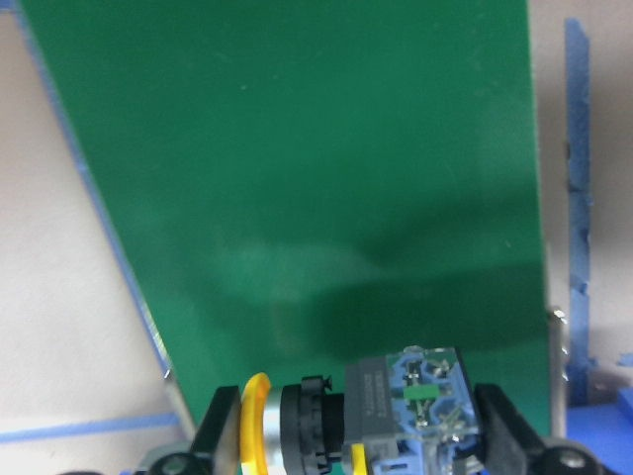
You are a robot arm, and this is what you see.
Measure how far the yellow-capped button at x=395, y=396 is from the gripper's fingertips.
0.023 meters from the fingertips.

